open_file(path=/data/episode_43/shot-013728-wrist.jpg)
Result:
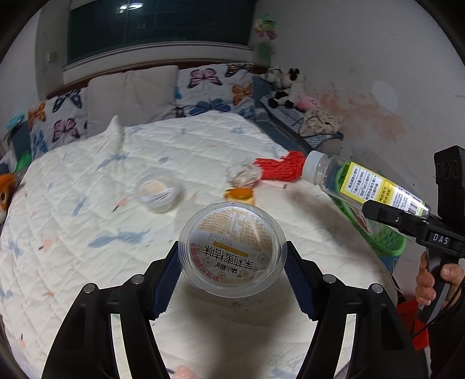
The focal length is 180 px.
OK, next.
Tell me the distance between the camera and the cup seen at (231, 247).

0.109 m

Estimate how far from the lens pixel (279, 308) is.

0.180 m

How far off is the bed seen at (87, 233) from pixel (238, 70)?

1.218 m

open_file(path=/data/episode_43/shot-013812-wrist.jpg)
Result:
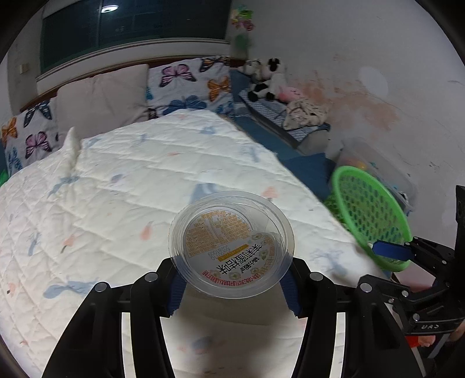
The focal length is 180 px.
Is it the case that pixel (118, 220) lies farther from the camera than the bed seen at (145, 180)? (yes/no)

no

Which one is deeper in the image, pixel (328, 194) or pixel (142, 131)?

pixel (328, 194)

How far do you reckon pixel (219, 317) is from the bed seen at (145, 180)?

0.216 m

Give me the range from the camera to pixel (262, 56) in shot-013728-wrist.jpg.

1.382 m

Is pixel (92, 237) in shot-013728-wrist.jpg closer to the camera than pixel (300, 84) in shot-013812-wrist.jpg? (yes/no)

yes

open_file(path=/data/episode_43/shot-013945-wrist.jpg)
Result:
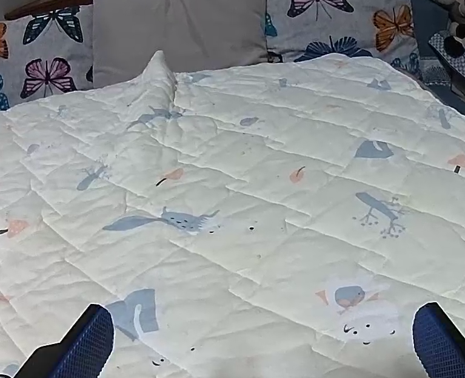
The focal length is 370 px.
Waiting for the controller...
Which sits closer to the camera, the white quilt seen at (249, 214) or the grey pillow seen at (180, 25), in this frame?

the white quilt

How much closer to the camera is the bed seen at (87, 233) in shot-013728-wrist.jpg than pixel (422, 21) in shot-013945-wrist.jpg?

1.002 m

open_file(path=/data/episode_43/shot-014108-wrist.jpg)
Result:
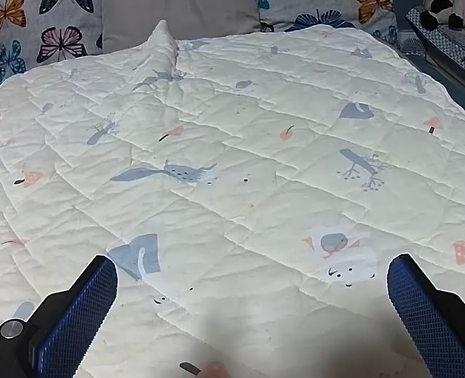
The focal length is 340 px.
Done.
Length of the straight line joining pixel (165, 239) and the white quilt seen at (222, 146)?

0.121 m

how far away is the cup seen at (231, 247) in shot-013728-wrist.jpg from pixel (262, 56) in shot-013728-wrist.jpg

1.970 m

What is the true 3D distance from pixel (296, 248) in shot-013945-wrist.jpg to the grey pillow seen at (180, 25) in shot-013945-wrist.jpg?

1.009 m

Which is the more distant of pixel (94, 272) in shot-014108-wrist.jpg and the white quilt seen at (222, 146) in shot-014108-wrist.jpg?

the white quilt seen at (222, 146) in shot-014108-wrist.jpg

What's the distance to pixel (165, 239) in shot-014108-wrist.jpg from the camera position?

0.259 m

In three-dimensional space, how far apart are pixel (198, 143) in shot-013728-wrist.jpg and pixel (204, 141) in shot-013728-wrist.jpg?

0.018 m

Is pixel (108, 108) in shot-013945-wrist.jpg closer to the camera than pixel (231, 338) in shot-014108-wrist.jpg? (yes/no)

no

